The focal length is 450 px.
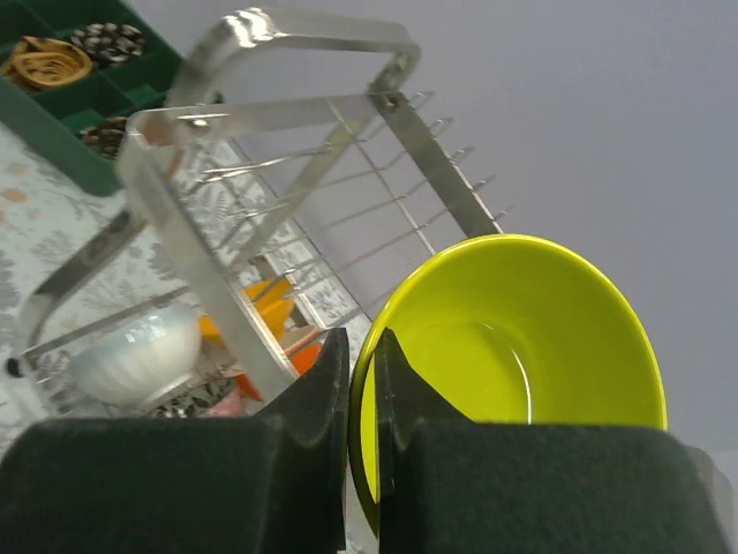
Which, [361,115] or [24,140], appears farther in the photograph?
[24,140]

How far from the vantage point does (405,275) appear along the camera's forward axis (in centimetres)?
71.0

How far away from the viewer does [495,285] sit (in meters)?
0.169

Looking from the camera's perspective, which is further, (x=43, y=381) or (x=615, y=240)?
(x=615, y=240)

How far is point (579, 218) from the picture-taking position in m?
0.534

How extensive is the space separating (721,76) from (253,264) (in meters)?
0.541

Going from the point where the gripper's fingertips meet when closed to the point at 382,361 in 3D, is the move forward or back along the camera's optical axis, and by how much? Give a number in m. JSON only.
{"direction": "back", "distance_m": 0.037}

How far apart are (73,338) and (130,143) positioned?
360 mm

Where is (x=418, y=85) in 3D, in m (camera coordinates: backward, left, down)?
(-0.575, -0.062, -0.250)

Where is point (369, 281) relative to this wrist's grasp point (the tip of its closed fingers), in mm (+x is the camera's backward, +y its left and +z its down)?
(-602, -1, -21)

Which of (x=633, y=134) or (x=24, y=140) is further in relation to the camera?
(x=24, y=140)

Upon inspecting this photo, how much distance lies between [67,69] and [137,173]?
1.547 ft

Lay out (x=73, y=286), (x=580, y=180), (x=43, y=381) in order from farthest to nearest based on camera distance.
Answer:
(x=580, y=180), (x=43, y=381), (x=73, y=286)

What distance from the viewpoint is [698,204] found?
1.533 ft

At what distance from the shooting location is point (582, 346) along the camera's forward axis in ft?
0.562

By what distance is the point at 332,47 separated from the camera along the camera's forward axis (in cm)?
26.6

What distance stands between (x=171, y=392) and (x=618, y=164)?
1.698ft

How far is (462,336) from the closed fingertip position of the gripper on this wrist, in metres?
0.049

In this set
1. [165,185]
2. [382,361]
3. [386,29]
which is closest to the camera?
[382,361]

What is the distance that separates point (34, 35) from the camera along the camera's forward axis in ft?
1.856

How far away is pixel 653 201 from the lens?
488 mm

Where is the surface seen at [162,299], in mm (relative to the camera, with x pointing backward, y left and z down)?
(-556, 256, 21)

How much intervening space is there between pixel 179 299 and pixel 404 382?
53.5cm

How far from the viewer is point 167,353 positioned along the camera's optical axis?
39.4 cm

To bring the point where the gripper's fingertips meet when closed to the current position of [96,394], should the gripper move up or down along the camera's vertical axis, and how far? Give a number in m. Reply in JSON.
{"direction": "down", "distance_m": 0.077}

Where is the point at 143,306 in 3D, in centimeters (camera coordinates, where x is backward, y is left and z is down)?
(-53.9, 27.0, 2.9)

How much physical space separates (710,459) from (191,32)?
0.960 metres
